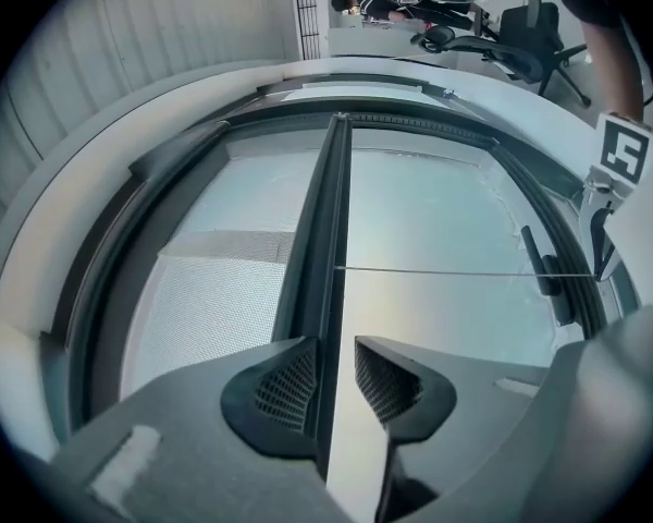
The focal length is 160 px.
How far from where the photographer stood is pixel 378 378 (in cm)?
8.6

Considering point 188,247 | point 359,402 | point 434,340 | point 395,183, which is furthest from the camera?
point 395,183

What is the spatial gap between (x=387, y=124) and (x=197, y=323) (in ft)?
1.760

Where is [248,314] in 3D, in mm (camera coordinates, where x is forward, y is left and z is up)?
(189, 96, -66)

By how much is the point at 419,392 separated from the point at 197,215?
420 millimetres

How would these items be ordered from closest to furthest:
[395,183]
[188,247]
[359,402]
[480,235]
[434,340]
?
[359,402] → [434,340] → [480,235] → [188,247] → [395,183]

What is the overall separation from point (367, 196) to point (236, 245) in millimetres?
237

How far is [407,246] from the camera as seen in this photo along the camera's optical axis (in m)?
0.220

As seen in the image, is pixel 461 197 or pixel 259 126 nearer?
pixel 461 197

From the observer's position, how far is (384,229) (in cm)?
23.9

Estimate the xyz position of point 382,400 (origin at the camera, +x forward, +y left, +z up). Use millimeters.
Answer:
(81, -34, -86)

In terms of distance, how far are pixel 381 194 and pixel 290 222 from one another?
17.2 cm

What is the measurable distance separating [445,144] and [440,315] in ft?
1.404

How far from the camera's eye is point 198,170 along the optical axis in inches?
11.42

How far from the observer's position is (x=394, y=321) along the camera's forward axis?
173 millimetres

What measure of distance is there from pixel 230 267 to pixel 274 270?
73 millimetres

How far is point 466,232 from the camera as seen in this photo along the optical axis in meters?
0.224

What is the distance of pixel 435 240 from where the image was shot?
222mm

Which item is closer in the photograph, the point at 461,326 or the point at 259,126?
the point at 461,326

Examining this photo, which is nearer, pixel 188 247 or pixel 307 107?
pixel 188 247

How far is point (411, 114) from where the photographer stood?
0.293 meters

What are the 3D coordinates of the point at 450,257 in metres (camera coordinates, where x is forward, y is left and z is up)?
(0.206, -0.180, 0.005)

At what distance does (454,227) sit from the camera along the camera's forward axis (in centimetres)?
23.1
